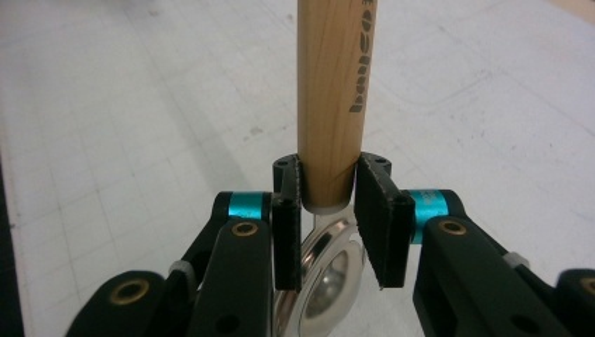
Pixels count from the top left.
(1) Calculate the distance from the handle at x=333, y=90 to the surface at x=44, y=69. Reply in plain English.
Solution: Just about 29.5 cm.
(2) Distance from the surface at x=437, y=34 to the surface at x=251, y=188? Reply in plain English.
Solution: It's about 23.2 cm.
(3) Find which of the surface at x=437, y=34 and the handle at x=333, y=90 lies farther from the camera. Reply in plain English.
Solution: The surface at x=437, y=34, it's more distant.
